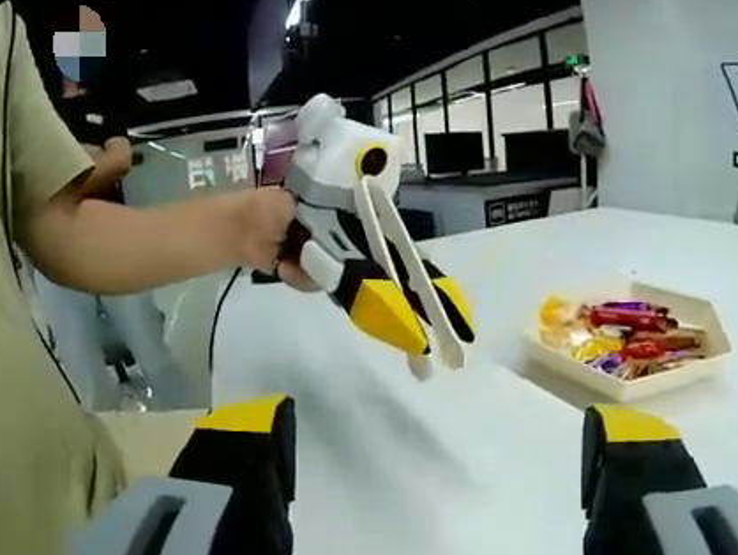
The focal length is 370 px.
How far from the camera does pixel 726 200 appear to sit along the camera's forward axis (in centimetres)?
155.3

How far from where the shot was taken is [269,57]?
2.671ft

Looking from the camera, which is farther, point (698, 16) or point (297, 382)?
point (698, 16)

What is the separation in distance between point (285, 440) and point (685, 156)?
279.1 centimetres

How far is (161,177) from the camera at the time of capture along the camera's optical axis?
4339 mm

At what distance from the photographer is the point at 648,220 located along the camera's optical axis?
0.822 metres

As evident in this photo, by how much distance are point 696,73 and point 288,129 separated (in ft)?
8.399

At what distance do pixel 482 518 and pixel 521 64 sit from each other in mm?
4311

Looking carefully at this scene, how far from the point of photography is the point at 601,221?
86.4cm

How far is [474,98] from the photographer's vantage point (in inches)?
160.74

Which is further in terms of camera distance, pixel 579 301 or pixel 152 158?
pixel 152 158

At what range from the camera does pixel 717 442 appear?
15.0 centimetres

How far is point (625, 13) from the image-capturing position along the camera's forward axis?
66.59 inches

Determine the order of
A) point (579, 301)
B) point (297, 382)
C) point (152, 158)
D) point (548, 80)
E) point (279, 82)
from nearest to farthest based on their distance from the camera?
1. point (297, 382)
2. point (579, 301)
3. point (279, 82)
4. point (548, 80)
5. point (152, 158)

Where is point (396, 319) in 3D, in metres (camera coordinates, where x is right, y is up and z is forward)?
(0.014, -0.021, 0.190)

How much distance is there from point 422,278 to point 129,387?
1.618 metres

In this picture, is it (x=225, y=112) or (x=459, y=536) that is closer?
(x=459, y=536)

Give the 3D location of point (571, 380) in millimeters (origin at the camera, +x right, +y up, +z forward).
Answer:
(168, -93, 277)

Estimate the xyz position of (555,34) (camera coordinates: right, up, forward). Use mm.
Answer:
(1818, 2470, 2851)

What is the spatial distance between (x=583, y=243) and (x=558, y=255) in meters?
0.117

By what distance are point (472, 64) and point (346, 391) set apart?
15.322 ft

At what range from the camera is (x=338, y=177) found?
0.809ft

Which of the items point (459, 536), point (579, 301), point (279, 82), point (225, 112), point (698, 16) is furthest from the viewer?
point (225, 112)
